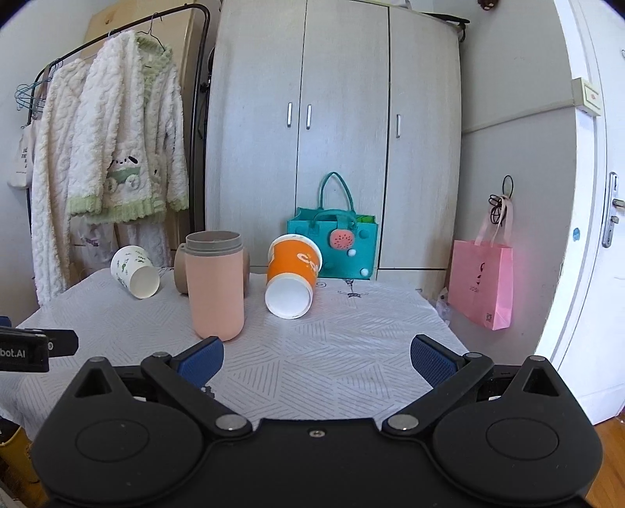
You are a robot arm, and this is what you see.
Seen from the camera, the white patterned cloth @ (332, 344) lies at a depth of 316 millimetres.
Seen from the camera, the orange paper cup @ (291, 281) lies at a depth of 352 millimetres.
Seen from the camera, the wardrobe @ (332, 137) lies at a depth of 1012 millimetres.
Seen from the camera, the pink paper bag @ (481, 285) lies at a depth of 851 millimetres.
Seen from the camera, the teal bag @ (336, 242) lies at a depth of 916 millimetres.
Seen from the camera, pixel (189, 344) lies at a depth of 288 millimetres.
